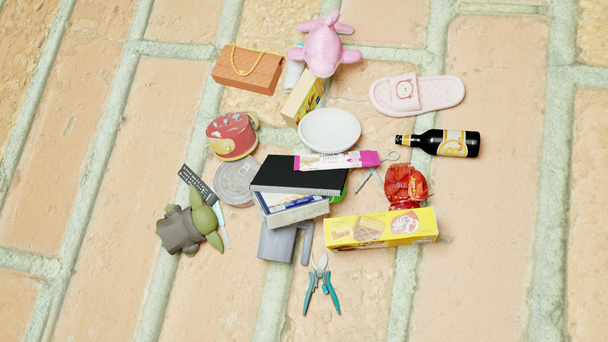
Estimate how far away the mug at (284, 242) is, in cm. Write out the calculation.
Edges: (258, 243), (311, 243)
Actual span parallel to the image plane: about 12.2 cm
Apparent span = 311 - 258 = 53 px
Focal length: about 440 px
Distance = focal length * actual span / apparent span = 440 * 12.2 / 53 = 101.3 cm
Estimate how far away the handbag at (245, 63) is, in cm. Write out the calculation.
Edges: (215, 61), (279, 76)
Actual span parallel to the image plane: about 17.4 cm
Apparent span = sqrt((279 - 215)^2 + (76 - 61)^2) = 66 px
Distance = focal length * actual span / apparent span = 440 * 17.4 / 66 = 116.0 cm
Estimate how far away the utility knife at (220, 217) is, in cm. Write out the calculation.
Edges: (211, 186), (228, 249)
Actual span parallel to the image plane: about 16.0 cm
Apparent span = sqrt((228 - 211)^2 + (249 - 186)^2) = 65 px
Distance = focal length * actual span / apparent span = 440 * 16.0 / 65 = 108.3 cm
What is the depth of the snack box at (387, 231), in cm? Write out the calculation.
Edges: (324, 236), (436, 224)
Actual span parallel to the image plane: about 24.3 cm
Apparent span = sqrt((436 - 324)^2 + (236 - 224)^2) = 113 px
Distance = focal length * actual span / apparent span = 440 * 24.3 / 113 = 94.6 cm
